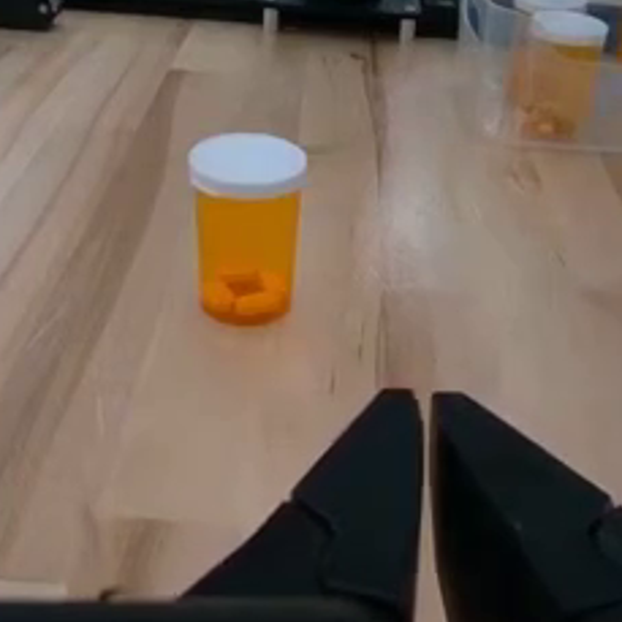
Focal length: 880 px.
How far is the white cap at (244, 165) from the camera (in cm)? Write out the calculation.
Actual size ≈ 4.4 cm
Edge pixels: (191, 165), (305, 165)
Size in the image = 305 - 191 = 114 px
Depth = focal length × actual size / size in the image = 880 × 4.4 / 114 = 34.0 cm
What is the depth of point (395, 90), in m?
0.627
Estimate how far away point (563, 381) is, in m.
0.354
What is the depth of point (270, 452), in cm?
30.6
